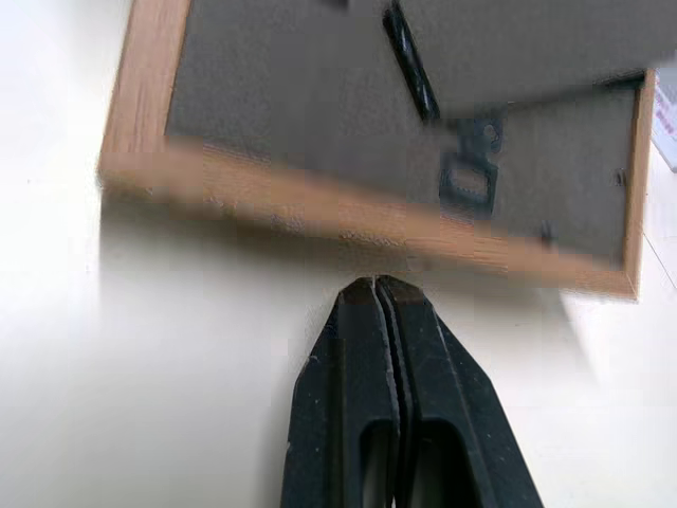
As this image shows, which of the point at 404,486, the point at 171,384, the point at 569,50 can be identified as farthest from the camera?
the point at 569,50

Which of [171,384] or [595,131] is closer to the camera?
[171,384]

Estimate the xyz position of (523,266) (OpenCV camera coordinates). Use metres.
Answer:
(0.051, 0.004, 0.113)

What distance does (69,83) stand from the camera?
0.096 metres

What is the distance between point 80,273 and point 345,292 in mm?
54

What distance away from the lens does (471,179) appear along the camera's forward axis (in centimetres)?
10.3

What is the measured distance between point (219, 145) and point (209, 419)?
0.055m

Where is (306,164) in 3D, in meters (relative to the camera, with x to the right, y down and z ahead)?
(-0.006, -0.018, 0.085)

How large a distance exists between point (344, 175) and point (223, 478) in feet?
0.217

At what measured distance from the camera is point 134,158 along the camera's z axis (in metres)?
0.070

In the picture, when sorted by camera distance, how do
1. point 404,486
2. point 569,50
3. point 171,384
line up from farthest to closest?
point 569,50 → point 171,384 → point 404,486

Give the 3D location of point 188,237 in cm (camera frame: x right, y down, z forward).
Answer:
(-3.4, -0.4, 9.5)

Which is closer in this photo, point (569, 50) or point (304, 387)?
point (304, 387)

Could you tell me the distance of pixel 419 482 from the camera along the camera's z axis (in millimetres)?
60

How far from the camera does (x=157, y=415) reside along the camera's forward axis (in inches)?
3.16

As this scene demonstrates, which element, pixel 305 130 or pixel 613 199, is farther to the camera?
pixel 613 199

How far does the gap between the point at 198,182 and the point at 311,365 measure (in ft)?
0.124

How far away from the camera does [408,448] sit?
0.059 m

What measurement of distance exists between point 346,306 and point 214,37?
56 millimetres

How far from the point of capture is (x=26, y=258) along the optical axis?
79 mm

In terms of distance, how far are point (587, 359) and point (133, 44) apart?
0.609ft

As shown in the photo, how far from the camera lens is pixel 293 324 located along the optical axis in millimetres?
99

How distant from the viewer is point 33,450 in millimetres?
69
